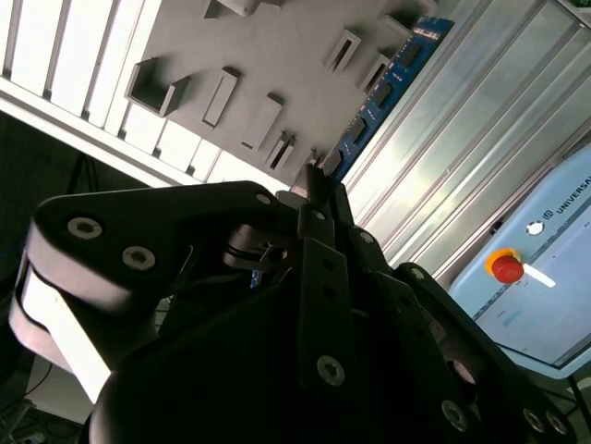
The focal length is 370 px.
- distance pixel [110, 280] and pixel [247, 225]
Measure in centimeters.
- Approximately 4.4 cm.
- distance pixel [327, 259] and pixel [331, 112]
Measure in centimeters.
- Approximately 28.3 cm.
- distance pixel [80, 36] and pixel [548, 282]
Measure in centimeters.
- Approximately 55.0 cm.
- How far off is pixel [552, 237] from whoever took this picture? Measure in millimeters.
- Pixel [552, 237] sits about 379 mm away.
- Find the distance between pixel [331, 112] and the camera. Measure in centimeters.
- That's 35.4 cm.
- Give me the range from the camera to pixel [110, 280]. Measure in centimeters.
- About 6.6 cm from the camera.
